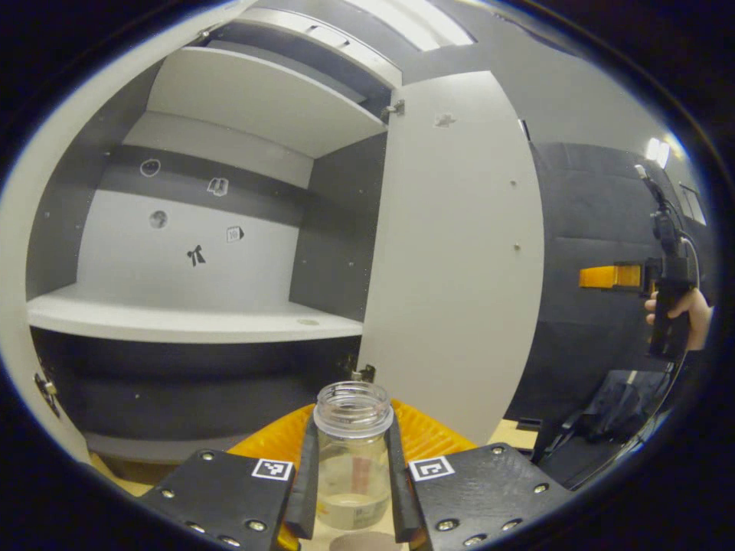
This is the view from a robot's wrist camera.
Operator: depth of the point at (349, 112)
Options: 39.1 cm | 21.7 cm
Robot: 39.1 cm
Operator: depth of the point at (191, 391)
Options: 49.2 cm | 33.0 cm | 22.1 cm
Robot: 33.0 cm
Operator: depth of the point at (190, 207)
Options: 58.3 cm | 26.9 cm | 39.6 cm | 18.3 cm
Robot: 39.6 cm
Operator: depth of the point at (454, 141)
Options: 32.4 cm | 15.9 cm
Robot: 32.4 cm
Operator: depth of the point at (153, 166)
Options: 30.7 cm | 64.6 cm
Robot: 30.7 cm
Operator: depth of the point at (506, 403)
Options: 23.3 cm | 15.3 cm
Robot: 23.3 cm
